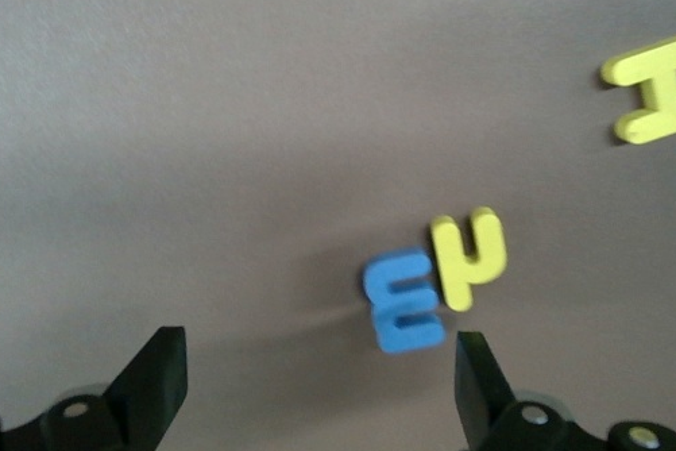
From the viewpoint of this photo, the blue e-like letter is 186 mm away.
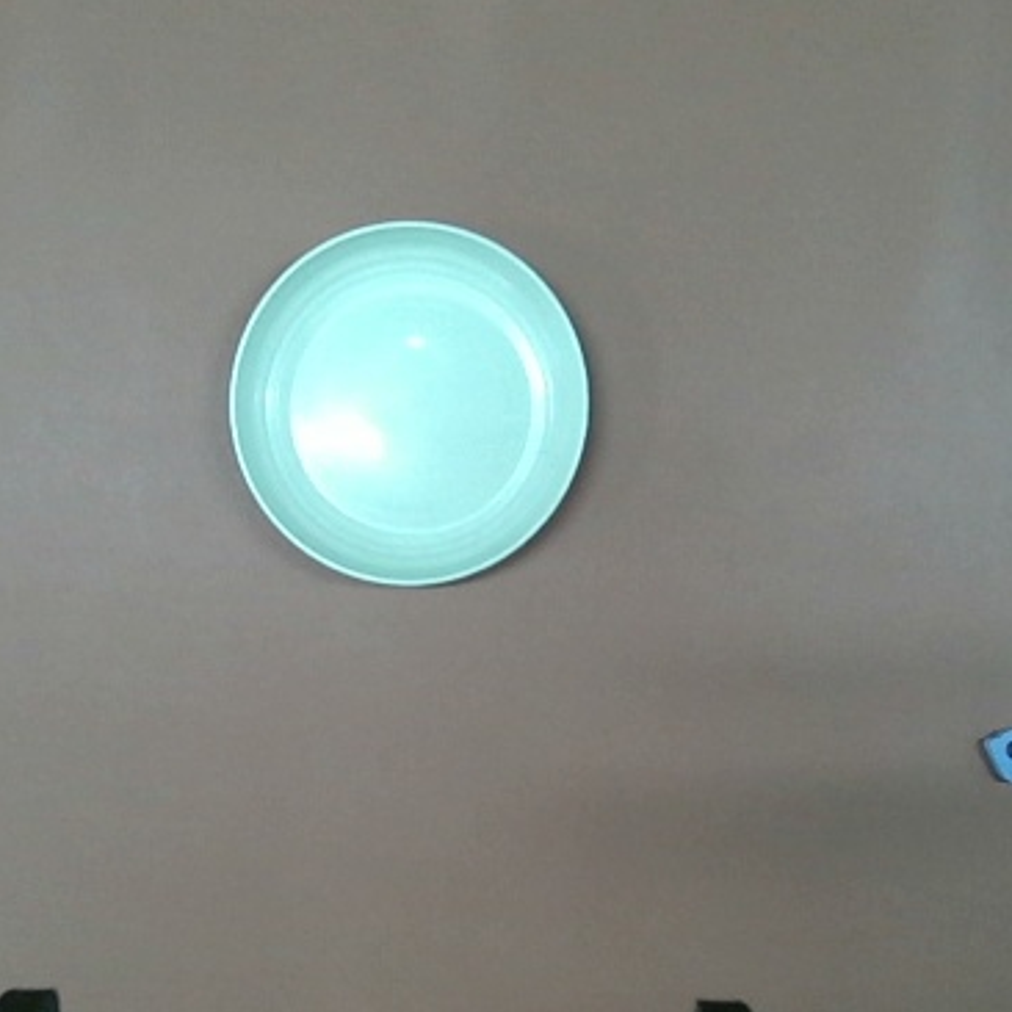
From the viewpoint of this photo, the blue plate is 614 mm away.
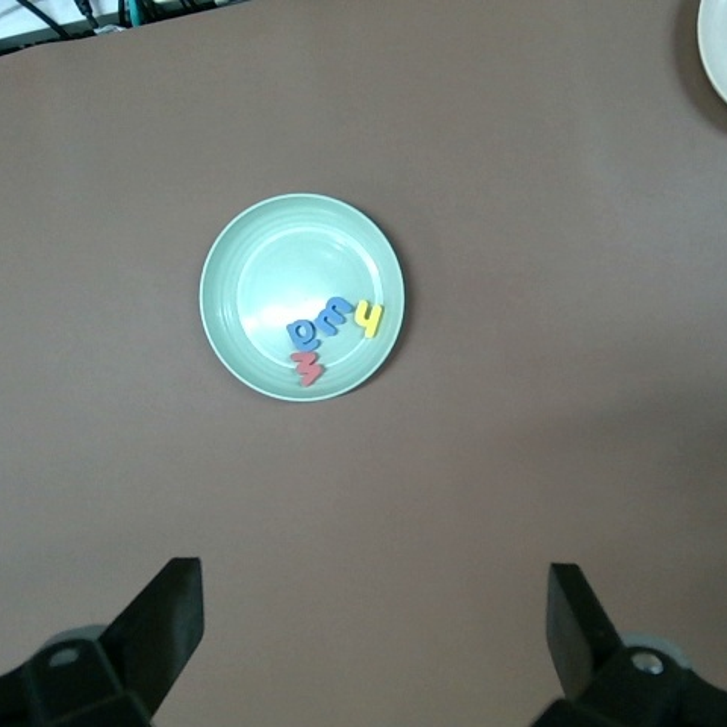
From the viewpoint of this photo, the green plate is 582 mm away.
